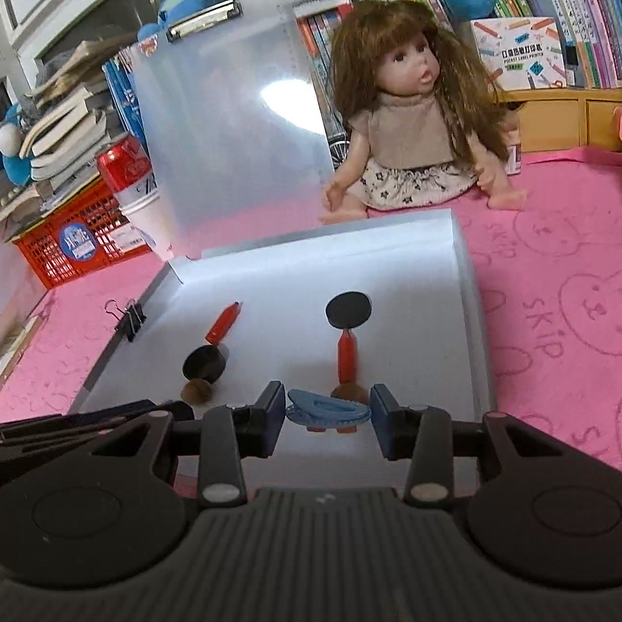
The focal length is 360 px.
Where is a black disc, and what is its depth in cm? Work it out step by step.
Pixel: (348, 312)
Endpoints: (327, 317), (371, 303)
Size in pixels = √((371 - 327)² + (317 - 303)²) = 46 px
Actual size ≈ 3.4 cm
Depth = focal length · actual size / size in pixels = 360 · 3.4 / 46 = 26.6 cm
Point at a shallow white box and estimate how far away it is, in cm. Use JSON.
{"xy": [422, 339], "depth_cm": 23.2}
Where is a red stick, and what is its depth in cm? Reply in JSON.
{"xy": [348, 346], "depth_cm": 23.7}
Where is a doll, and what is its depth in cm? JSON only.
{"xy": [414, 94], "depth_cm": 30.2}
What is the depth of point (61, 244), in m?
0.54
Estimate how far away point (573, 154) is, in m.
0.35
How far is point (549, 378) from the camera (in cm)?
18.2
